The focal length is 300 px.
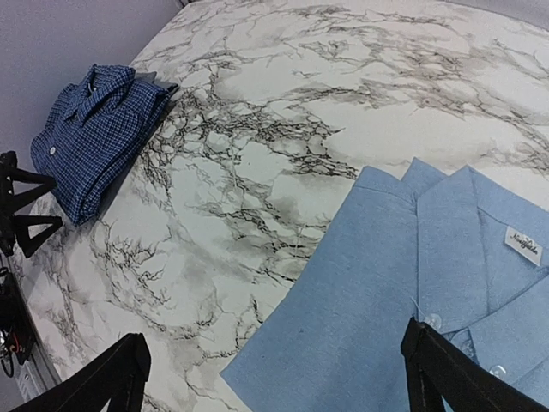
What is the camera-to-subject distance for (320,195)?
0.252 metres

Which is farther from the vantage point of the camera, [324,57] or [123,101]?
[123,101]

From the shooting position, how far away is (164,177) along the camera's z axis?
0.337 metres

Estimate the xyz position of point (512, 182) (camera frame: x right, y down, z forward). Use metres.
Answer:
(0.204, -0.018, 0.187)

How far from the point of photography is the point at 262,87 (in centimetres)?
33.9

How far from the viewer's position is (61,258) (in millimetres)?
362

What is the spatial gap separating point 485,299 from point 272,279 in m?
0.162

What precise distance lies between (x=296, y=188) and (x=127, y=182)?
235 millimetres

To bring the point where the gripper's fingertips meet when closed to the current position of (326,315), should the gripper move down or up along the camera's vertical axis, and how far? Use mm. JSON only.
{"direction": "down", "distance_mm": 20}

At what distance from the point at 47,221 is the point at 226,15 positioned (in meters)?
0.469

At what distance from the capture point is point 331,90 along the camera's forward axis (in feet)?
0.974

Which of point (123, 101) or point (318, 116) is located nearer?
point (318, 116)

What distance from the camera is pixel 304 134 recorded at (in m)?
0.286

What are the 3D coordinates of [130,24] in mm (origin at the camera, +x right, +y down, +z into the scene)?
(-321, -421, 557)

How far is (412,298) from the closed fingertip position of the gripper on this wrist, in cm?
11.3

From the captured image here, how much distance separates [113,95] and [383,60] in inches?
14.40

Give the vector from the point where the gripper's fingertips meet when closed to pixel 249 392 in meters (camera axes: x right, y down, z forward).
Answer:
(-0.014, 0.080, 0.084)

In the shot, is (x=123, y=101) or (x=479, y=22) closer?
(x=479, y=22)

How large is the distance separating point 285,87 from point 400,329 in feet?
0.902

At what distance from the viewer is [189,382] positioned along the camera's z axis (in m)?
0.221

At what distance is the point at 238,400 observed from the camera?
0.201 meters

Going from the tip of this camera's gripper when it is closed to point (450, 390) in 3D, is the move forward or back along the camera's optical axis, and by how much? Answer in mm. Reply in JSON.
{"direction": "back", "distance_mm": 35}

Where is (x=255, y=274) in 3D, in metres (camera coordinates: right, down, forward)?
(-0.010, 0.059, 0.243)

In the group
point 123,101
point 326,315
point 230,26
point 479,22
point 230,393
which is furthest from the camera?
point 230,26

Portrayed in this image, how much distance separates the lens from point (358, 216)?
0.668 ft

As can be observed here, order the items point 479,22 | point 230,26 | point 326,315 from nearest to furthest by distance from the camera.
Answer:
point 326,315
point 479,22
point 230,26
